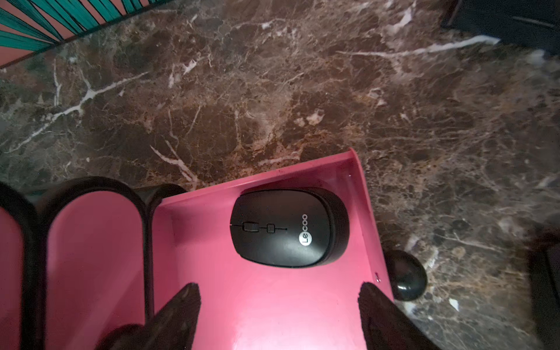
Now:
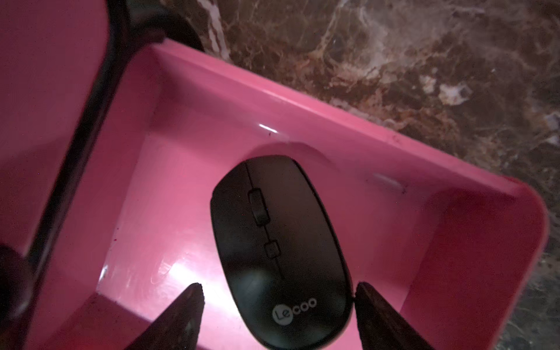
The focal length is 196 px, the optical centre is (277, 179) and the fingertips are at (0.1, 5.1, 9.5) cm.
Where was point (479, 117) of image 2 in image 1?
[336, 119]
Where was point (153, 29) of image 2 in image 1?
[156, 200]
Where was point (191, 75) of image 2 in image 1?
[182, 204]
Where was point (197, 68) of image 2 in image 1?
[184, 200]
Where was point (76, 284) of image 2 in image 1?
out of view
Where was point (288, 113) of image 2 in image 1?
[236, 188]
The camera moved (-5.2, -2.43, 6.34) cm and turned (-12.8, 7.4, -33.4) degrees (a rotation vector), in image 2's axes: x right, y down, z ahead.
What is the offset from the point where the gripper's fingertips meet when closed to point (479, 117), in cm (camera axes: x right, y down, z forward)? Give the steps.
Match in image 1: (336, 119)
Lens distortion: small
Corrected for the turn = (336, 119) rotated by (12.8, -7.4, 33.4) degrees = (350, 112)
Parallax in x = 350 - 479 = -129 px
Pixels from centre = 350 - 277 = 73 px
Depth = (focal length * move right - pixels from centre * move ahead) / parallax = (196 * (-5.2) - 73 * 6.34) / (-129) = (-1019.2 - 462.82) / (-129) = -1482.02 / (-129) = 11.5 cm
Right of the camera ≈ 11.9 cm
Down from the camera ≈ -3.4 cm
Offset = (right, down, depth) - fingertips = (11.9, -3.4, 11.5) - (0.1, 5.1, 9.5) = (11.8, -8.5, 2.0) cm
Between the fingers? no
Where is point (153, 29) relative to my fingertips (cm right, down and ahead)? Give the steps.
Match in image 1: (156, 200)
Lens distortion: small, but non-square pixels can throw off triangulation
Depth ≈ 7.9 cm
Right of the camera ≈ -5.0 cm
Down from the camera ≈ -5.6 cm
Offset = (right, down, depth) - fingertips = (-5.0, -5.6, 7.9) - (0.1, 5.1, 9.5) = (-5.1, -10.7, -1.6) cm
Between the fingers? no
